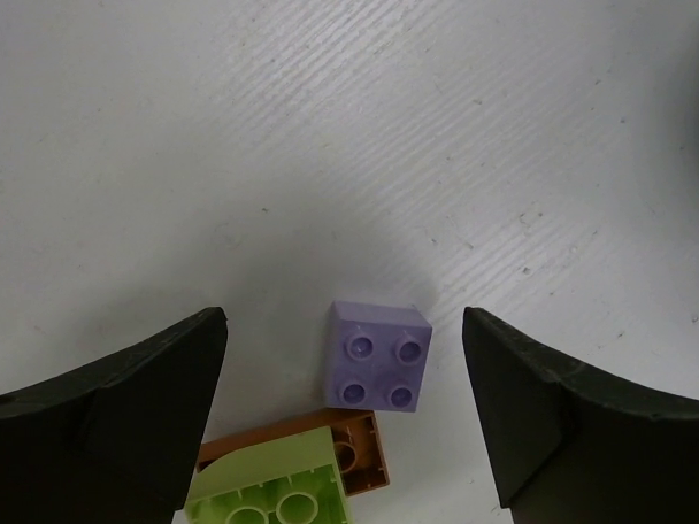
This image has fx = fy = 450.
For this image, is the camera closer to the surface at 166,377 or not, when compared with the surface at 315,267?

yes

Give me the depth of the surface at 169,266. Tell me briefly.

Looks like 15.0 centimetres.

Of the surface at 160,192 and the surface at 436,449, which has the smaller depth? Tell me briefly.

The surface at 160,192.

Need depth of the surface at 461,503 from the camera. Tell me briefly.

Depth: 18.5 centimetres.

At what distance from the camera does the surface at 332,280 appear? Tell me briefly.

Approximately 15.8 centimetres.

